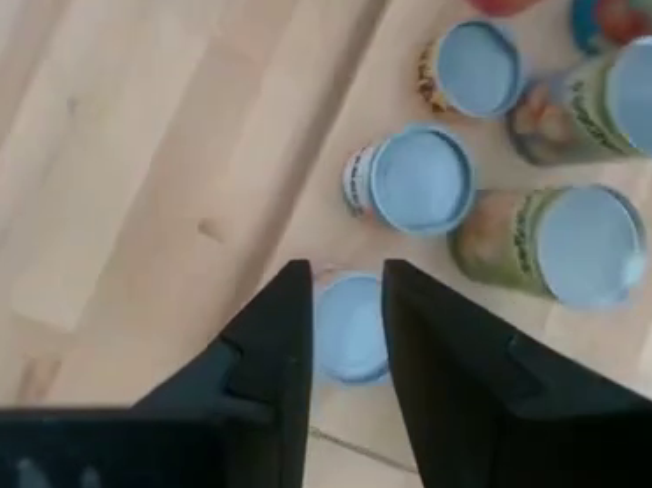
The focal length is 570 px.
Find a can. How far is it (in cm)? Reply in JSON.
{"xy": [621, 109], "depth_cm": 31.4}
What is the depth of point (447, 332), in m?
0.075
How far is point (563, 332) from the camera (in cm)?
46.1
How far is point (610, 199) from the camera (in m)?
0.314
